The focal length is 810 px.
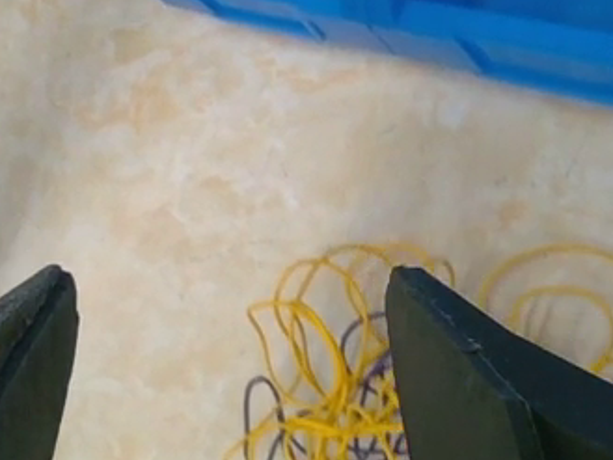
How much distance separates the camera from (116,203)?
45.2 cm

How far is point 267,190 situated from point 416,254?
8.8 cm

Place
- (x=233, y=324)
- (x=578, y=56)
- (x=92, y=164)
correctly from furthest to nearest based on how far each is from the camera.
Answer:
(x=92, y=164)
(x=233, y=324)
(x=578, y=56)

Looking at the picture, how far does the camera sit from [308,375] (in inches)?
14.05

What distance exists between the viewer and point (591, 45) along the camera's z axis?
28.4 centimetres

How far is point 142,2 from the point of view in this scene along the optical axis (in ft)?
1.60

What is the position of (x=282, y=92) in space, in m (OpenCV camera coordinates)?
(-0.013, -0.072, 0.416)

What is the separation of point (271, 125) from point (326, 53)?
47mm

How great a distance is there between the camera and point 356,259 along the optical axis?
0.37 meters

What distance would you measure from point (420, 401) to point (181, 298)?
0.30 metres

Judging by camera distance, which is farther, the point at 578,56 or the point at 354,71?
the point at 354,71

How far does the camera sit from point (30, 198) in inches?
19.26

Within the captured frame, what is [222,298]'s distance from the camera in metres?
0.40

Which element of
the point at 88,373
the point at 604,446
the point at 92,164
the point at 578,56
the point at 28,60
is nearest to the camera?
the point at 604,446

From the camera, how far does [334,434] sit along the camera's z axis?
0.35 m

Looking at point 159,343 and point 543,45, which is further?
point 159,343

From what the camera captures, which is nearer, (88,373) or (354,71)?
(354,71)

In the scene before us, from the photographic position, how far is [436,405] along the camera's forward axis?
11.6cm

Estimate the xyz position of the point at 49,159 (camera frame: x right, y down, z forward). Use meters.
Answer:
(-0.160, -0.044, 0.491)

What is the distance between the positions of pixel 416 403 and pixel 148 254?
0.32 metres

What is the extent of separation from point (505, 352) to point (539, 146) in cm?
25.4

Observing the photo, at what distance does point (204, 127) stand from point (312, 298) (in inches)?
4.78

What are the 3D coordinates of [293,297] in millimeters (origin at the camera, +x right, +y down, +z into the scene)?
(-7, 31, 380)
